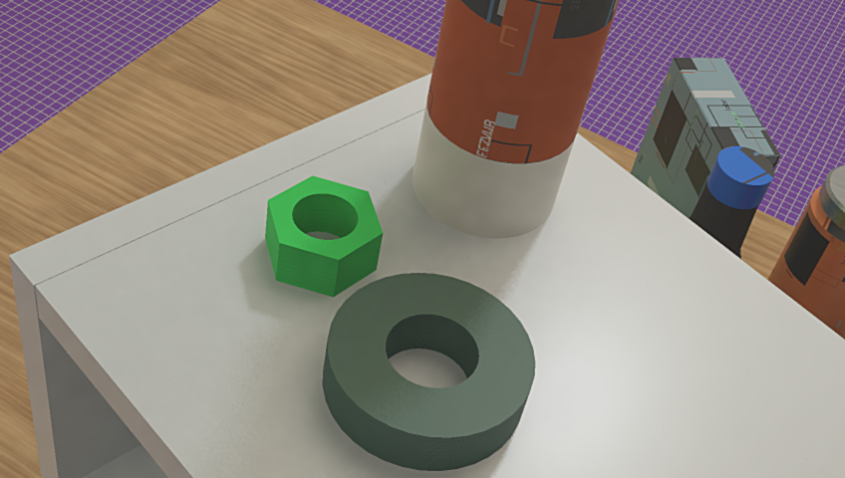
Query: Tell me the distance from the viewpoint to the nut @ x=327, y=216. No need to be exact. Reply in plain English.
Result: The nut @ x=327, y=216 lies at roughly 18 in from the camera.
Query: how far is it the nut @ x=327, y=216 to pixel x=348, y=458
No need to be exact. Reply in plain English.
Result: The segment joining the nut @ x=327, y=216 and pixel x=348, y=458 has a length of 4 in.
Query: How far would I have to move to get from pixel x=342, y=326 to pixel x=798, y=201 in a straight line? No need to be exact. Reply in plain English.
Result: The distance of pixel x=342, y=326 from pixel x=798, y=201 is about 80 in.
